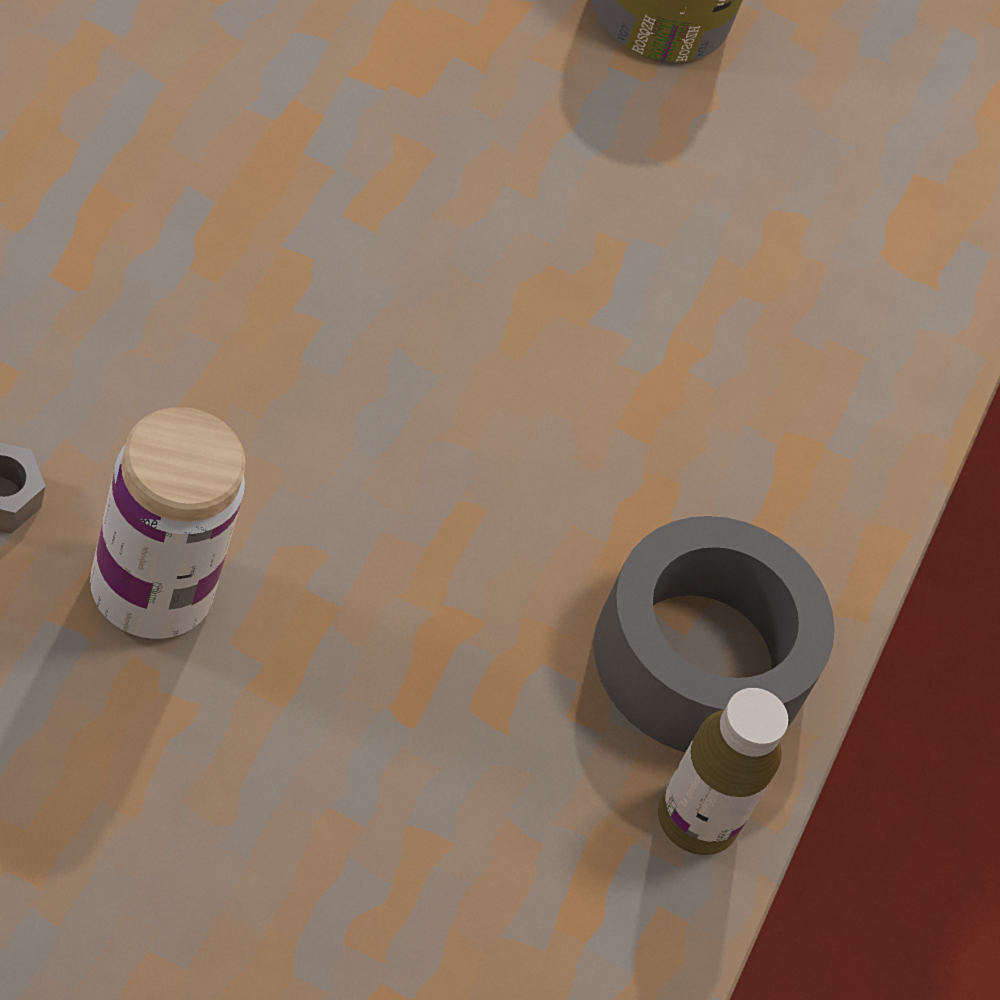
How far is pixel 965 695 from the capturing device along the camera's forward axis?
2.60 meters

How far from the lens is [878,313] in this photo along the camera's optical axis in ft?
6.17

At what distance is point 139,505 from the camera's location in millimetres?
1578

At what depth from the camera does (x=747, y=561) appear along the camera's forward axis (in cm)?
171.7

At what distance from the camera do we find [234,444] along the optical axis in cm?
158.9

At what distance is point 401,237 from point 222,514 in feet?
0.98

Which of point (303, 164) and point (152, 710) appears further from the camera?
point (303, 164)

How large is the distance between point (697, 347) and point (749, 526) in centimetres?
15.3

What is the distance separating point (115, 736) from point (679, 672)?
0.28 m

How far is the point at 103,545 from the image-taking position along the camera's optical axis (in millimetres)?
1627

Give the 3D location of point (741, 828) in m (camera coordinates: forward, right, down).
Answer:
(1.661, 0.119, 0.162)

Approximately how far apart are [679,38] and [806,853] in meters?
0.79

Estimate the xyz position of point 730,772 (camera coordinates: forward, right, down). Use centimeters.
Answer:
(160.4, 11.0, 13.0)

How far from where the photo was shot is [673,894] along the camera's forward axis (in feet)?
5.42

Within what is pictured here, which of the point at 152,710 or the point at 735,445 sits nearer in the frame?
the point at 152,710

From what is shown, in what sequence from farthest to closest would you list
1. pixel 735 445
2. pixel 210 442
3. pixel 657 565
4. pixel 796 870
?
pixel 796 870 → pixel 735 445 → pixel 657 565 → pixel 210 442

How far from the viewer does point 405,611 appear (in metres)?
1.71
